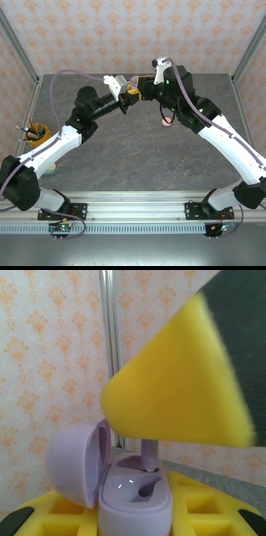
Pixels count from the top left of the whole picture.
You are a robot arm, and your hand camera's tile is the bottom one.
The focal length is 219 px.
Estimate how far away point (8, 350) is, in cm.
47.9
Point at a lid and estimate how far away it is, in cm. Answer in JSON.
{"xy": [76, 461], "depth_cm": 5.3}
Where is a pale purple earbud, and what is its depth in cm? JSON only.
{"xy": [149, 457], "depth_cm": 7.9}
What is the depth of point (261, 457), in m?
0.643
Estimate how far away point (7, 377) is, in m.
0.485
